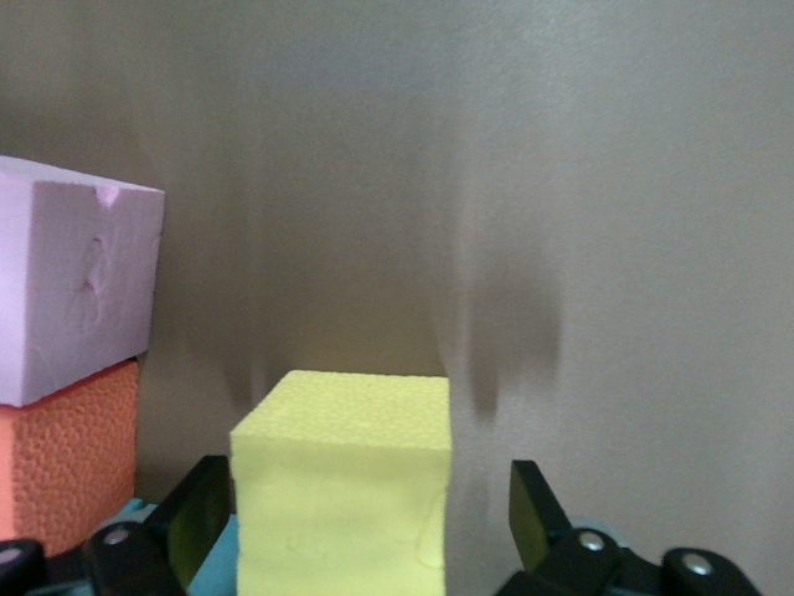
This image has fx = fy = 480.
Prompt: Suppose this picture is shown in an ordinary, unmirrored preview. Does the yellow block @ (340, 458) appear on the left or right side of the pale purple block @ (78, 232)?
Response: right

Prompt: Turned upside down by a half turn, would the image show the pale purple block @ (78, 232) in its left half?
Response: no

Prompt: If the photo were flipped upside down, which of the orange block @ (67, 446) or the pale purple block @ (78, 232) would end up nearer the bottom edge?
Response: the pale purple block

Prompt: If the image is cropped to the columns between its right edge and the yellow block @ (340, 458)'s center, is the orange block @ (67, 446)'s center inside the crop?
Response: no

